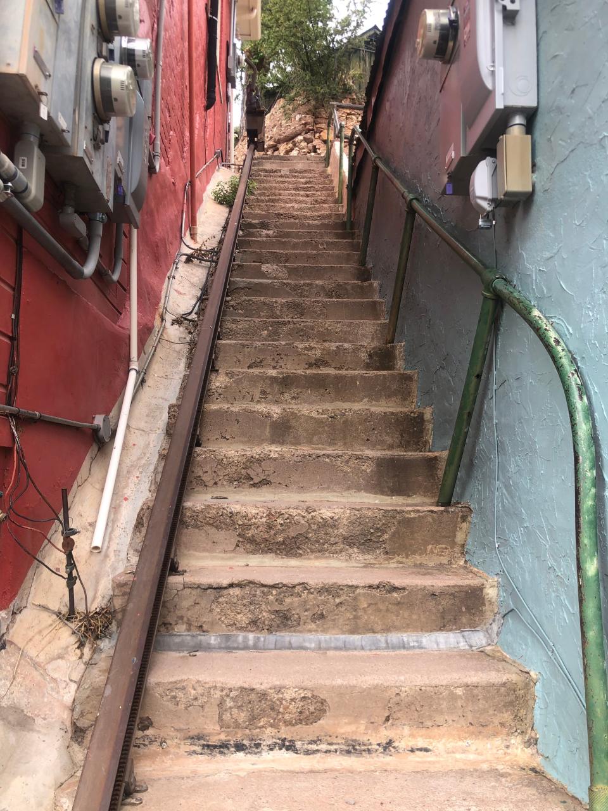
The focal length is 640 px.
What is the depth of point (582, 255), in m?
1.54
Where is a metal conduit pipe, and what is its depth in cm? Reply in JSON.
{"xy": [125, 405], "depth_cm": 259.3}
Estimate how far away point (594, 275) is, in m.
1.50
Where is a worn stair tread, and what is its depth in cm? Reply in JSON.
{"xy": [338, 668], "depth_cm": 173.3}
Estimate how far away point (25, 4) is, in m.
1.60
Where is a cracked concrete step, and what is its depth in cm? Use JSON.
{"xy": [339, 697], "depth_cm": 165.9}
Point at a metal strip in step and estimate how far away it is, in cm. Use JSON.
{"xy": [329, 640], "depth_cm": 187.4}
